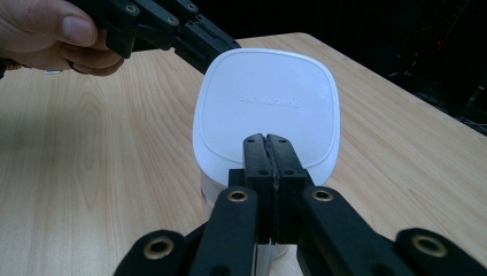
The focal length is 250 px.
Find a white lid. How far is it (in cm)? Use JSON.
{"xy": [269, 94], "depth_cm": 12.2}
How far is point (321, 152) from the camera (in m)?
0.109
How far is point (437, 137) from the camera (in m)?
0.331
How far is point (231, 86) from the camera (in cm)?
12.4
